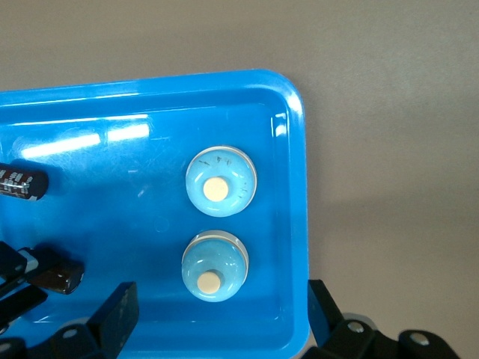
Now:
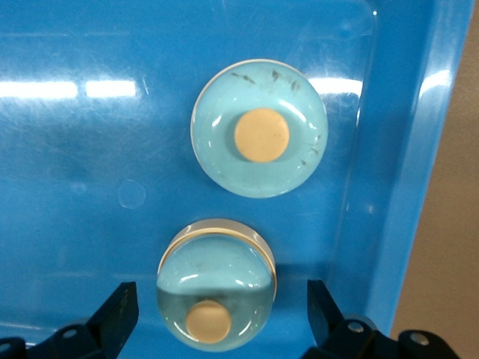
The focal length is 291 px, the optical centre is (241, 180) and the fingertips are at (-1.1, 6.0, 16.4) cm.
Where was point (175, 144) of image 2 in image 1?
[180, 194]
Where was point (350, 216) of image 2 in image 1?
[279, 216]
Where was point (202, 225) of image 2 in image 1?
[203, 234]
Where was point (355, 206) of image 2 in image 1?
[279, 211]
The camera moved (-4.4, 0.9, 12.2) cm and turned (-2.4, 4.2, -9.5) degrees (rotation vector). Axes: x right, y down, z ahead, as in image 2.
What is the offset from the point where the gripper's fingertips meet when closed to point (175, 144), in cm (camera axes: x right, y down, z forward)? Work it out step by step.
Match in image 1: (180, 194)
Lens distortion: small
Corrected for the turn = (180, 194) rotated by (2.4, -4.2, 9.5) degrees = (157, 170)
Shift in y = 170 - 144 = 26 px
Pixels from centre = 170 - 180 = -10 px
Depth = (focal length * move down - pixels from centre * move ahead) / shift = (291 * 0.9 - (-10) * 12.2) / 26 = (261.9 - (-122)) / 26 = 383.9 / 26 = 14.8 cm
Right of the camera = (x - centre x) * depth / focal length = (175 - 241) * 14.8 / 291 = -3.4 cm
Down from the camera = (y - centre y) * depth / focal length = (144 - 180) * 14.8 / 291 = -1.8 cm
Offset = (right, down, depth) - fingertips = (-3.4, -1.8, 14.8) - (-1.1, 6.0, 16.4) = (-2.3, -7.8, -1.6) cm
Would closing now pinch that exact spot? no
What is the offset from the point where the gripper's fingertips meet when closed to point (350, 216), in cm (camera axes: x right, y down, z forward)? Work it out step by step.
Match in image 1: (279, 216)
Lens distortion: small
Corrected for the turn = (279, 216) rotated by (2.4, -4.2, 9.5) degrees = (252, 208)
Shift in x = 252 - 350 = -98 px
Pixels from centre = 252 - 241 = 11 px
Depth = (focal length * move right - pixels from centre * move ahead) / shift = (291 * (-4.4) - 11 * 12.2) / (-98) = (-1280.4 - 134.2) / (-98) = -1414.6 / (-98) = 14.4 cm
Right of the camera = (x - centre x) * depth / focal length = (350 - 241) * 14.4 / 291 = 5.4 cm
Down from the camera = (y - centre y) * depth / focal length = (216 - 180) * 14.4 / 291 = 1.8 cm
Offset = (right, down, depth) - fingertips = (5.4, 1.8, 14.4) - (-1.1, 6.0, 16.4) = (6.5, -4.2, -2.0) cm
Would closing now pinch that exact spot? no
